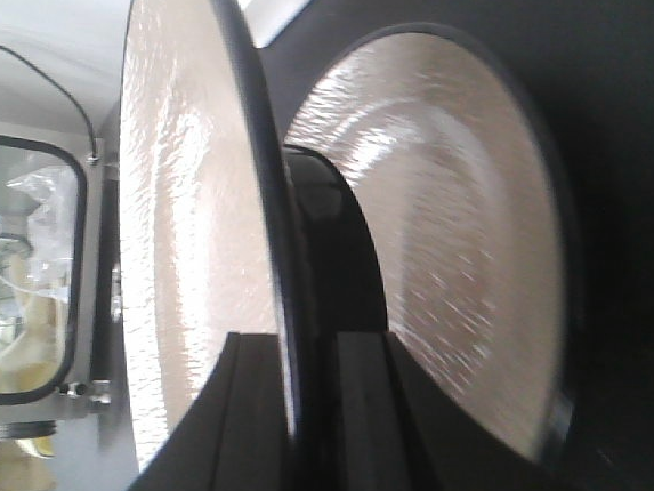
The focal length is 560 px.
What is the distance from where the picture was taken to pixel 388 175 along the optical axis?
27.4 cm

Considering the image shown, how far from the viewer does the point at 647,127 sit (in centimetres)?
20.7

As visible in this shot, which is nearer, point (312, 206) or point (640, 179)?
point (312, 206)

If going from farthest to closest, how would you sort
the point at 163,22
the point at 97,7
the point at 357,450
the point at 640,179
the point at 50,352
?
the point at 50,352 > the point at 97,7 > the point at 640,179 > the point at 163,22 > the point at 357,450

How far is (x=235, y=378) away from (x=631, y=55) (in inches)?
7.86

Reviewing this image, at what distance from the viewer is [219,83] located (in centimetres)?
15.3

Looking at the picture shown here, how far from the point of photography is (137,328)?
27.1 centimetres

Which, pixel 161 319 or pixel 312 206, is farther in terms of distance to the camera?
pixel 161 319

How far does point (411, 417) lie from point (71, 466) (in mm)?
1125

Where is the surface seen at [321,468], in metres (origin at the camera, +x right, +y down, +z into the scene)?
(-0.001, 0.032, 0.084)

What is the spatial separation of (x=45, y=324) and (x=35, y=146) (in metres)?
0.282

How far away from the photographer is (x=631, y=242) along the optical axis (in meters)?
0.208

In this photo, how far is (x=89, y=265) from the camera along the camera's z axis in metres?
0.883

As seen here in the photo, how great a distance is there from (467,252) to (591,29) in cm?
10.4

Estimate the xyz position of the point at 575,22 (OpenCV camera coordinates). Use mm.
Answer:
(103, -93, 236)

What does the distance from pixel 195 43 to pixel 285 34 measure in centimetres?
34.4

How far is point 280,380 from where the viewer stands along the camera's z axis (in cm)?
9.2

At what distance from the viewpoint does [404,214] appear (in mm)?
264

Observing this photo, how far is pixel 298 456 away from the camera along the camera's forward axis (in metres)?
0.082

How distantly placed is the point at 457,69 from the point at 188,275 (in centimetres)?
13.8

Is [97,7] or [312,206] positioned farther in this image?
[97,7]

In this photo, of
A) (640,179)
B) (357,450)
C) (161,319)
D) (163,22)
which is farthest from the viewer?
(161,319)

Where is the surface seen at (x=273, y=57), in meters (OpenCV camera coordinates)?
(-0.047, -0.166, 0.491)
